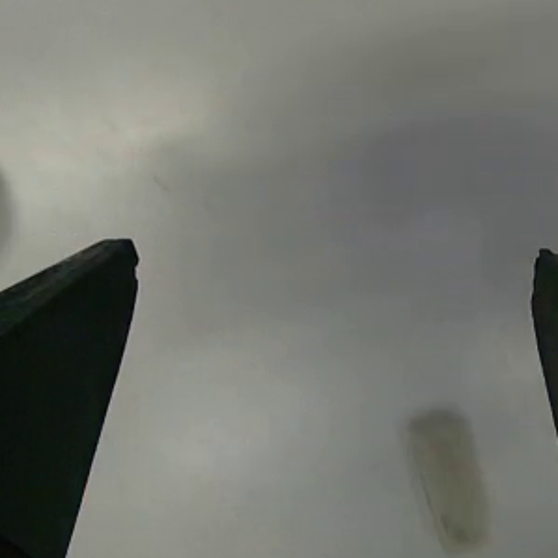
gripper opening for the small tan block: 3 cm
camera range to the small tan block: 30 cm
